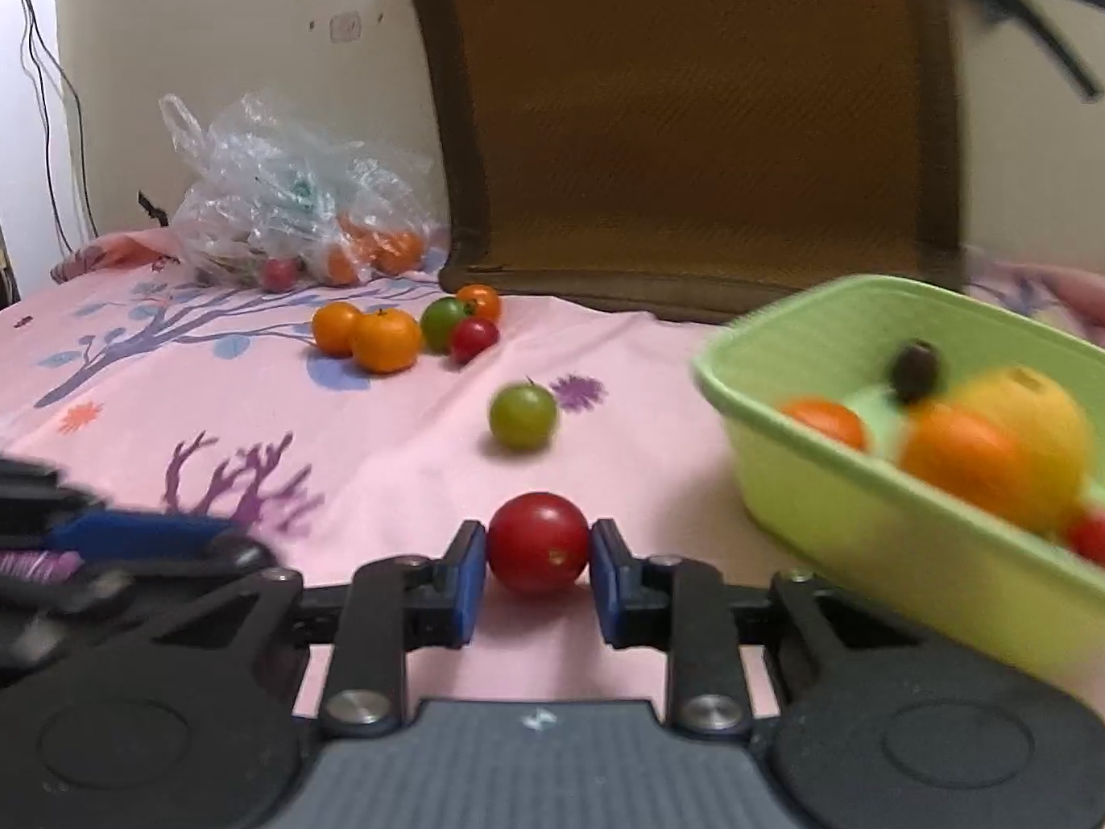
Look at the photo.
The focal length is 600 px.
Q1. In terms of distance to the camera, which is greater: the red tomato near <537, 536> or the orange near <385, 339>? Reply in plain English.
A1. Checking the red tomato near <537, 536> against the orange near <385, 339>, the farther from the camera turns out to be the orange.

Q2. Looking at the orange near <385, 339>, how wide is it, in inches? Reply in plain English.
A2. The width across the orange near <385, 339> works out to 1.5 in.

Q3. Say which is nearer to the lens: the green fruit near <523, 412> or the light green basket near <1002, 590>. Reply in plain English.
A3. Comparing the green fruit near <523, 412> and the light green basket near <1002, 590>, the smaller distance from the camera belongs to the light green basket.

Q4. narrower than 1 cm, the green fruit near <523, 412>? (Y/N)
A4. N

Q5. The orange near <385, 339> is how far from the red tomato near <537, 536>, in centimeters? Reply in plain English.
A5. The orange near <385, 339> lies at a distance from the red tomato near <537, 536> of about 18.8 cm.

